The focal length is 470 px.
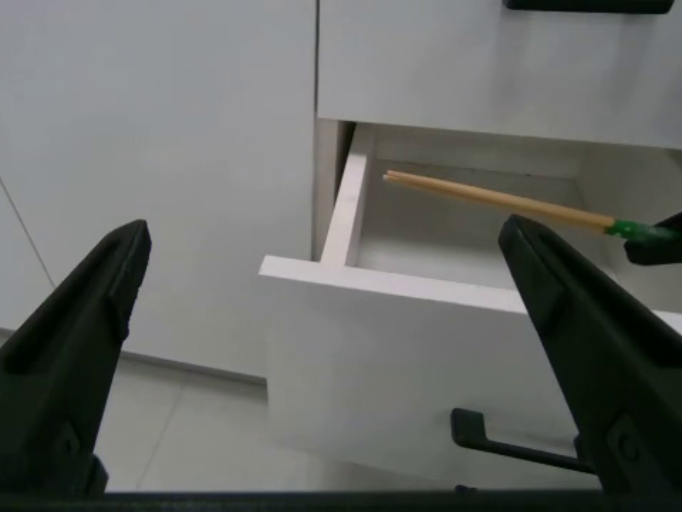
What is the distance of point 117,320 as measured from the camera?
0.10 metres

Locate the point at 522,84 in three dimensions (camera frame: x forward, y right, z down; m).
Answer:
(0.394, 0.145, -0.139)

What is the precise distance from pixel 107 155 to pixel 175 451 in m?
0.46

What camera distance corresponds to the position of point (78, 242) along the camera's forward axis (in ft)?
1.88

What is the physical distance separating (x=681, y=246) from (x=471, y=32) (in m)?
0.22

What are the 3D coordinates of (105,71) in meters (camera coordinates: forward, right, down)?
(0.422, -0.225, -0.176)

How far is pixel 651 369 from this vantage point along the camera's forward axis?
8.5 cm

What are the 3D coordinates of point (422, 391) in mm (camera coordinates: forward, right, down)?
(327, 55, 94)

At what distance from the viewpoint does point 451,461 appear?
380mm

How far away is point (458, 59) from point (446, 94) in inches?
1.16

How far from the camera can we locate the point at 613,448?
0.09m

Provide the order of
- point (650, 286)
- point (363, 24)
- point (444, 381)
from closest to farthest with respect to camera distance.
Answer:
1. point (444, 381)
2. point (363, 24)
3. point (650, 286)

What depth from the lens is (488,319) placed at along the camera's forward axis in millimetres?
276

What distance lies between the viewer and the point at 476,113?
41.2cm

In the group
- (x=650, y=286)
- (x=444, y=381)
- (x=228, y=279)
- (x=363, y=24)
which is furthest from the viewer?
(x=228, y=279)

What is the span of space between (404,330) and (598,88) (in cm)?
26.3

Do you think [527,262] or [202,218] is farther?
[202,218]

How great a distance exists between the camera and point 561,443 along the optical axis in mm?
335

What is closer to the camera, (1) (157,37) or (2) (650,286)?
(1) (157,37)

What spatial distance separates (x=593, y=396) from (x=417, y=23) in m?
0.35

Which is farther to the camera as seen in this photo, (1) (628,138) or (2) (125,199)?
(2) (125,199)

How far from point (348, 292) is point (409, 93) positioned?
0.21 m

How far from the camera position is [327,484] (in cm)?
67.9
